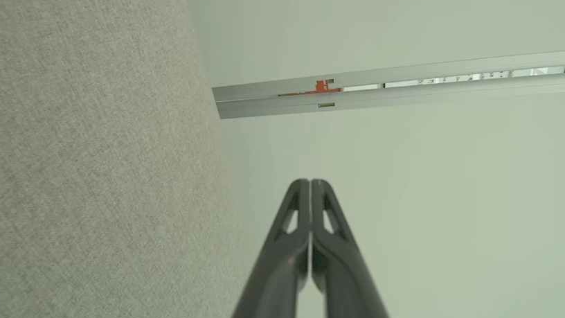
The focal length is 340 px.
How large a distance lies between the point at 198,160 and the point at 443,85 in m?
0.551

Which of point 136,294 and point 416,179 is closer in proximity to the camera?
point 136,294

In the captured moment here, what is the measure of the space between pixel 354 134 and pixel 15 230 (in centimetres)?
65.8

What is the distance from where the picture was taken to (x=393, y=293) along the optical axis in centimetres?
94.8

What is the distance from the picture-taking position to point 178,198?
11.35 inches

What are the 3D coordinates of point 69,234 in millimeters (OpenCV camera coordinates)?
(-111, 40, 178)

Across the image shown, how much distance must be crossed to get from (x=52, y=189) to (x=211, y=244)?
0.193 m

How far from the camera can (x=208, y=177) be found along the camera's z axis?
1.149ft

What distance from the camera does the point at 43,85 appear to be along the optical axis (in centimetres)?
17.1

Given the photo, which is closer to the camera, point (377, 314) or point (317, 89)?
point (377, 314)

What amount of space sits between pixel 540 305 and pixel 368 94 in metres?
0.844

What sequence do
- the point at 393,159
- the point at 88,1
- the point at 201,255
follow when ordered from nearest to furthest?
the point at 88,1, the point at 201,255, the point at 393,159

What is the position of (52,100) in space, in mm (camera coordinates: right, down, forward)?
(-117, -30, 176)

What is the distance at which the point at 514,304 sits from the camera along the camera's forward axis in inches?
36.80

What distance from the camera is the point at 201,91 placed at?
355mm

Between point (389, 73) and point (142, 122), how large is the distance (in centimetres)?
54.8

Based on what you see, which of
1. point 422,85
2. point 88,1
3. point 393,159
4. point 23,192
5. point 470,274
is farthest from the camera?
point 470,274

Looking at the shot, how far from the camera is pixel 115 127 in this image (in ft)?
0.722

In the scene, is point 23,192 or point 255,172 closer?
point 23,192

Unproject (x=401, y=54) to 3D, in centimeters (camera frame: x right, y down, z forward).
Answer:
(23.3, -20.3, 65.0)

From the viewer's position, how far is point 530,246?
832 millimetres

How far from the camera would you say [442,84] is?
26.35 inches

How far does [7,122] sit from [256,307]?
15.3cm
